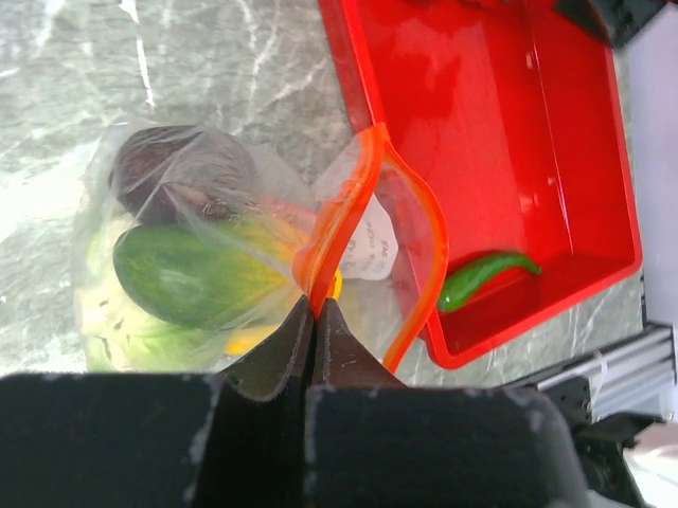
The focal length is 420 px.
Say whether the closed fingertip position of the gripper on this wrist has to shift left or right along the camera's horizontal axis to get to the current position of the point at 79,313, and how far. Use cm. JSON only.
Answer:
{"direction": "left", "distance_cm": 18.8}

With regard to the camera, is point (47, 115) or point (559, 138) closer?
point (47, 115)

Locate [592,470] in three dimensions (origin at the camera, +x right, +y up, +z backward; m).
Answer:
(0.244, -0.204, -0.391)

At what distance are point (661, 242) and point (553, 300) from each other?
0.32m

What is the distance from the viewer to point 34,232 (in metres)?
0.31

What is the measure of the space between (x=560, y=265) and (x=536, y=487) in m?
0.51

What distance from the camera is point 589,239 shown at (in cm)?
46.7

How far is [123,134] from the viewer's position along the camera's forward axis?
0.32m

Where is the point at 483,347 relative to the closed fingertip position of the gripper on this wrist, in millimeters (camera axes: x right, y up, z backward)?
(139, -65, -228)

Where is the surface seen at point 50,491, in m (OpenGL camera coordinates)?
(-0.020, -0.016, -0.028)

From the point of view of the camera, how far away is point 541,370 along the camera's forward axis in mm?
519

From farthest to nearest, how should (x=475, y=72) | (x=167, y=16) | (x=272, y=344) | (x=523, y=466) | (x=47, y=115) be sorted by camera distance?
(x=475, y=72) > (x=167, y=16) > (x=47, y=115) > (x=272, y=344) > (x=523, y=466)

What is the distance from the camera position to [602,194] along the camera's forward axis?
0.44 metres

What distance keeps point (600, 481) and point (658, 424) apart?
0.249 ft

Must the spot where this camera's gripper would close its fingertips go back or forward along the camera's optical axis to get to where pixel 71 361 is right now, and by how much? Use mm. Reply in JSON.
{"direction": "forward", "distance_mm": 172}

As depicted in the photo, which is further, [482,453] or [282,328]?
[282,328]

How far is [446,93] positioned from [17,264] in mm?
413

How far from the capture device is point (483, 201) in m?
0.46

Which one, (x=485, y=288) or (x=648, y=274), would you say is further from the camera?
(x=648, y=274)

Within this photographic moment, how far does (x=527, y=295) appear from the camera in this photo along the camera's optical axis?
436mm

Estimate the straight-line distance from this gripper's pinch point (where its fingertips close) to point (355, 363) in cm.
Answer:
6.4

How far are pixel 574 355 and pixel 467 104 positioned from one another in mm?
354

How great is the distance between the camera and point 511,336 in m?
0.39

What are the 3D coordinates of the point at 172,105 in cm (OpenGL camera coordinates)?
(-13.6, 12.4, -33.8)

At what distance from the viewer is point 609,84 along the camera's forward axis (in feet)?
1.33

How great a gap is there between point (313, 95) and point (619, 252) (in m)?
0.36

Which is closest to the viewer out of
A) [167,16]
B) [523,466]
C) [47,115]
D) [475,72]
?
[523,466]
